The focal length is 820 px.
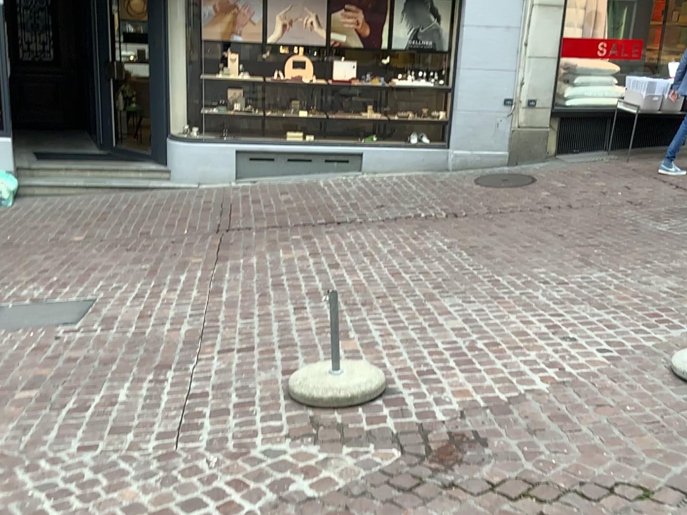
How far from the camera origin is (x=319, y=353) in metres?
4.28

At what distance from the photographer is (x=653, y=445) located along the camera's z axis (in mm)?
3156

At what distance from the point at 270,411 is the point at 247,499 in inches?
29.6

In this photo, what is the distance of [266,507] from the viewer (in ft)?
9.36

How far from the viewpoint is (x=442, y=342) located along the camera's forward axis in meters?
4.37

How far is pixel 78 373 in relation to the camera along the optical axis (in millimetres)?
4255

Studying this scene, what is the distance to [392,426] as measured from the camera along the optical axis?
3.42 meters

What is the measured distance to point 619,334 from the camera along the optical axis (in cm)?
439

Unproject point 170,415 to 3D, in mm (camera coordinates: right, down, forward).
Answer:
(-766, 699, 3654)

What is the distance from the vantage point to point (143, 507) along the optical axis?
2.89 meters

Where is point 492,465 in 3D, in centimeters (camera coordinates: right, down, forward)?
(56, 78, 306)

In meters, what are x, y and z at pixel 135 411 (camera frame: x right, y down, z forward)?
(-0.93, 0.69, 3.72)

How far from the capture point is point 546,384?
3779mm
